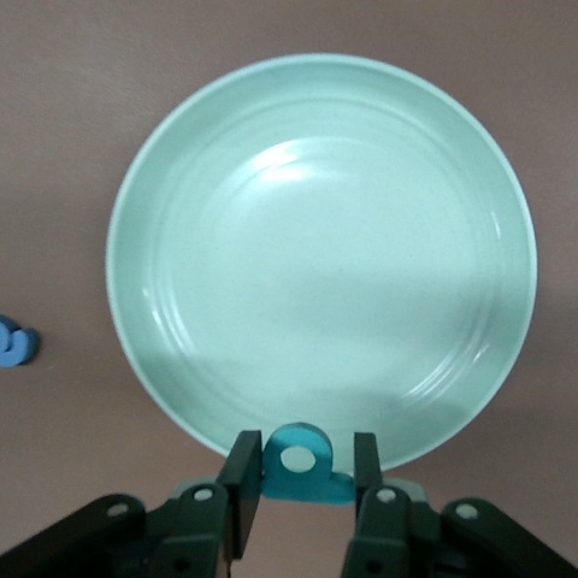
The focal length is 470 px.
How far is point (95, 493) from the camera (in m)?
0.264
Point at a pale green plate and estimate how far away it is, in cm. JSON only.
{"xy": [322, 243], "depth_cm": 23.4}
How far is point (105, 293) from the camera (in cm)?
24.3
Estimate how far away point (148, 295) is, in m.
0.228
